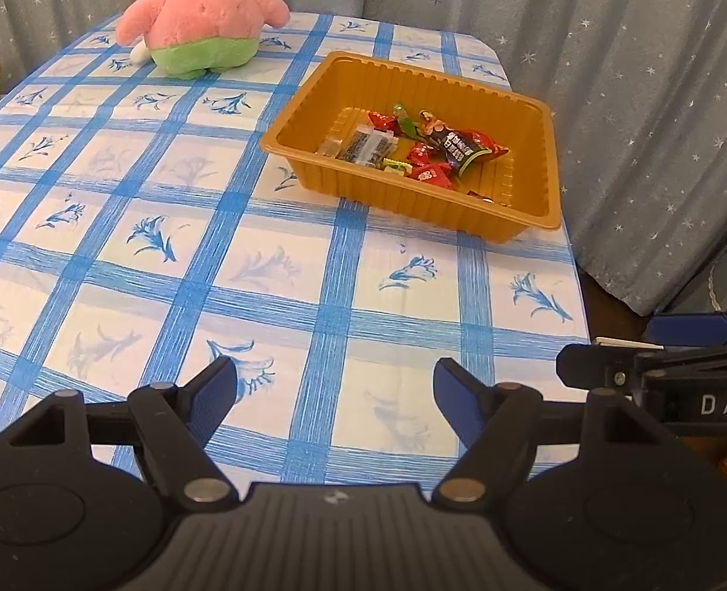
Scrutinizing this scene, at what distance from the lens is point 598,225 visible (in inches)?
45.93

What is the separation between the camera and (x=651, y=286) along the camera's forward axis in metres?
1.240

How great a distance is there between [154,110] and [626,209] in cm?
125.9

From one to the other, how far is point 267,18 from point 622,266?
1277mm

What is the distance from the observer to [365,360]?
326mm

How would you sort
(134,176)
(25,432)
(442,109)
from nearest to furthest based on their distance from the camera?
(25,432), (134,176), (442,109)

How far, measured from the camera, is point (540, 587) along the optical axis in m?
0.043

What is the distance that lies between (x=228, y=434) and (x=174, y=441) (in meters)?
0.225

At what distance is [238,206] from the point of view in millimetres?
402

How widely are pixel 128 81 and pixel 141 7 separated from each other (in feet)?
0.430

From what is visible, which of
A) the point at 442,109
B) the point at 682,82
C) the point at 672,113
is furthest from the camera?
the point at 672,113

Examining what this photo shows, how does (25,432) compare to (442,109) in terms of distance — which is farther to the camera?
(442,109)

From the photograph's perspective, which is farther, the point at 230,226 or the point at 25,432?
the point at 230,226

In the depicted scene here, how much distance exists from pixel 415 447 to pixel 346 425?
0.050 m

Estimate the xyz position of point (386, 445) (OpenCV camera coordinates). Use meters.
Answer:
(0.017, 0.103, 0.289)

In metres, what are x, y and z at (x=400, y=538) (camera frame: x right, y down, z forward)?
(0.006, 0.034, 0.054)

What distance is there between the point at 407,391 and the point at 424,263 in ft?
0.407

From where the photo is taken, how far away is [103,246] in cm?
35.5

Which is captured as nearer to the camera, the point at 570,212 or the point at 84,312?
the point at 84,312

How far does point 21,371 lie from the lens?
10.77 inches

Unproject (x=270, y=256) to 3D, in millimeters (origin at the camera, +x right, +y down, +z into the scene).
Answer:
(-81, -33, 373)

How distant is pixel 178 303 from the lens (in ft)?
1.093

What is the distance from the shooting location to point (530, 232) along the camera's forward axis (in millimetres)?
424
